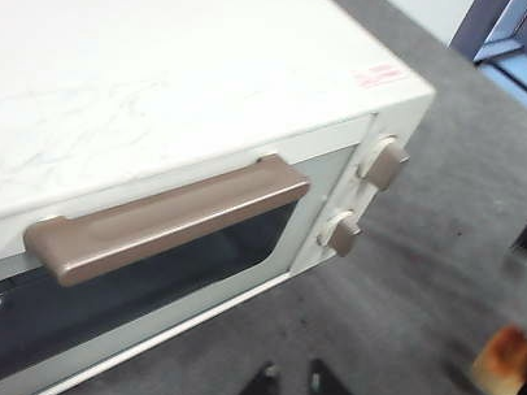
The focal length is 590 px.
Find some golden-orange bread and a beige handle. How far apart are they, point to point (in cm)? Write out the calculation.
Golden-orange bread: at (500, 369), depth ≈ 46.4 cm
Beige handle: at (82, 248), depth ≈ 22.4 cm
Gap in the image plane ≈ 26.1 cm
Depth gap = 46.4 - 22.4 = 24.0 cm
Total distance = √(gap in the image plane² + depth gap²) = √(26.1² + 24.0²) = 35.5 cm
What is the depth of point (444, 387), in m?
0.500
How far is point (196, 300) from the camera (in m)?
0.401
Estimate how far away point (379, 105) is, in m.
0.359
